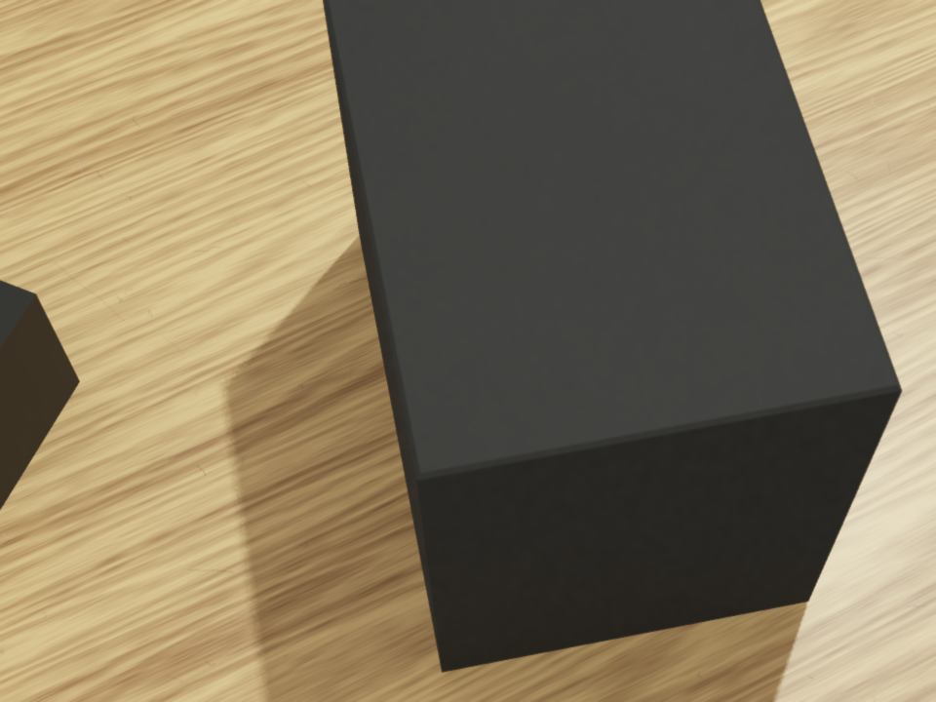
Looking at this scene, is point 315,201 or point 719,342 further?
point 315,201

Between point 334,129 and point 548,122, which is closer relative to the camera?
point 548,122

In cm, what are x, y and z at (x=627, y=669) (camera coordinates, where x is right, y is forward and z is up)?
(3.3, 34.1, -6.7)

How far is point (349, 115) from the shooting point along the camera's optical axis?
291 millimetres

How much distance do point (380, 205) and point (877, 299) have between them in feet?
0.50

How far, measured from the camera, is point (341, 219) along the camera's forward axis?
39.8cm

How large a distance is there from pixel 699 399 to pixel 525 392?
28mm

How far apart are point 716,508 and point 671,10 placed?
9.2cm

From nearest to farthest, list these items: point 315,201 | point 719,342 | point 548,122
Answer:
point 719,342
point 548,122
point 315,201

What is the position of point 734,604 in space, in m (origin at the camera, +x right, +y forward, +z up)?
(0.055, 0.339, -0.053)

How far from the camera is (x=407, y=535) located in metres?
0.36

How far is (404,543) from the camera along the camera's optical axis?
0.36m

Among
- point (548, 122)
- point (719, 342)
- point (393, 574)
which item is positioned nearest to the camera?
point (719, 342)

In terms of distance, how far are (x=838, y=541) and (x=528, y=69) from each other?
0.13 m

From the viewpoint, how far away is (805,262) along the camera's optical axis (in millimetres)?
273

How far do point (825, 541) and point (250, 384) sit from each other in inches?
5.40

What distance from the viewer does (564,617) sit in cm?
32.6

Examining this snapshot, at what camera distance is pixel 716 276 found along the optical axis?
0.27 m

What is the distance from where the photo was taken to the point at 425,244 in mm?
277

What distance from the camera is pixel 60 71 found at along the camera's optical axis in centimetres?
42.3

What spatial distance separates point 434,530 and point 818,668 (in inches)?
4.27

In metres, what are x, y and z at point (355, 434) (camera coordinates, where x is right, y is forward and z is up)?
(-0.026, 0.370, -0.019)
